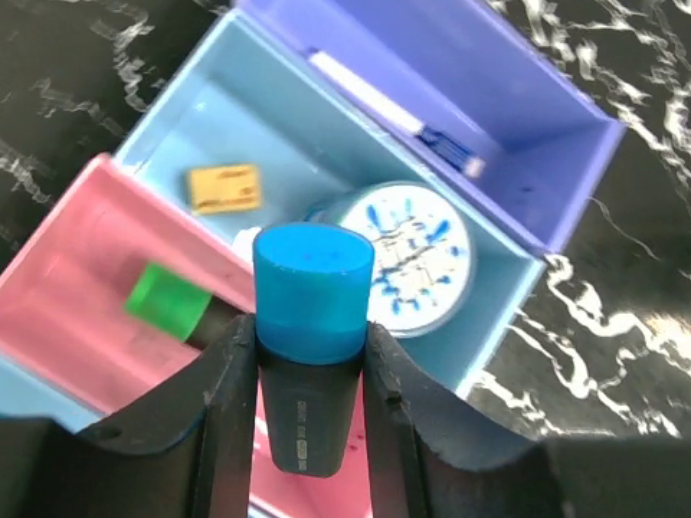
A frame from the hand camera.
Operator: Give the 3D distance separating the point at (x=223, y=157) and the point at (x=449, y=22). I need it in cm. Round it.
Robot: 12 cm.
Operator: So how far is the point at (x=256, y=223) from the point at (x=88, y=239)? I need it in cm. Round it.
Robot: 8 cm.
Operator: Could you estimate how much farther the point at (x=256, y=223) is from the camera than the point at (x=462, y=246)? I need it in cm. Round it.
Robot: 4 cm.
Operator: Which is the far one, the point at (x=88, y=239) or the point at (x=428, y=87)?
Robot: The point at (x=428, y=87).
